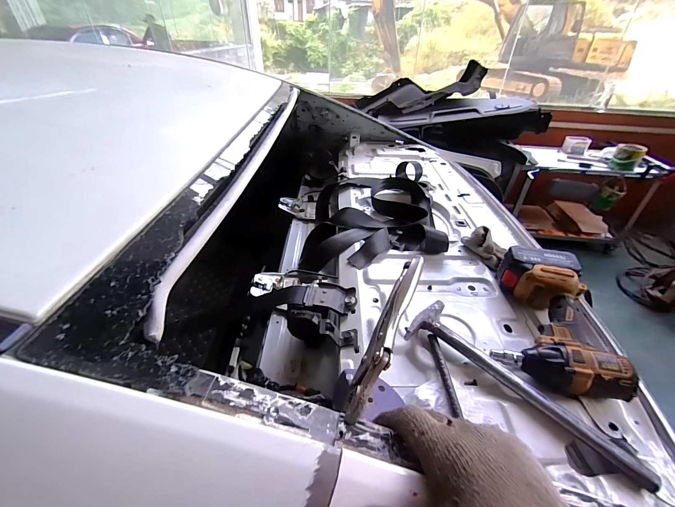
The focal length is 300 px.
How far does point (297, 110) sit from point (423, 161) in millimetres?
520

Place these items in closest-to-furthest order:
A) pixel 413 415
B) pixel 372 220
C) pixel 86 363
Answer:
1. pixel 86 363
2. pixel 413 415
3. pixel 372 220

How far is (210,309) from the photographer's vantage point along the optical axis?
1.137m

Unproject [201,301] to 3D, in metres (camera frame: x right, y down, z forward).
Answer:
(-0.526, 0.183, 1.168)

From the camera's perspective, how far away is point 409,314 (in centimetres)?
51.4

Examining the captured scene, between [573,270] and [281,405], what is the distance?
0.527 metres

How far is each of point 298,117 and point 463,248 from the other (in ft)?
2.819

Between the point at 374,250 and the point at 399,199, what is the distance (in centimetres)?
30.1

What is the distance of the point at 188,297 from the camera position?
1176 millimetres

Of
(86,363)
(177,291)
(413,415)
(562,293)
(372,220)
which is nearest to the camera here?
(86,363)

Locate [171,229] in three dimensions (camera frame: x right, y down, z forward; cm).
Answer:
(-15.4, -2.2, 28.0)

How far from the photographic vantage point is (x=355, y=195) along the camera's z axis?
0.889m

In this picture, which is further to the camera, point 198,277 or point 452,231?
point 198,277

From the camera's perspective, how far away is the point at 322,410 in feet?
0.745

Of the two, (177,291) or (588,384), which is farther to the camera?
(177,291)

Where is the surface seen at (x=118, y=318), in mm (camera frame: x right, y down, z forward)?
(-155, 46, 214)

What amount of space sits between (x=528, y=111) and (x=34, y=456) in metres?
2.882

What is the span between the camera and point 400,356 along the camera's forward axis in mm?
447

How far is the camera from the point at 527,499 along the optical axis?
0.602 feet

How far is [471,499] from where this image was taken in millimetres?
181

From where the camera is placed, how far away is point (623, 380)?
0.372 m

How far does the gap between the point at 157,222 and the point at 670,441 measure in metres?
0.634

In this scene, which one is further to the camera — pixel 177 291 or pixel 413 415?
pixel 177 291
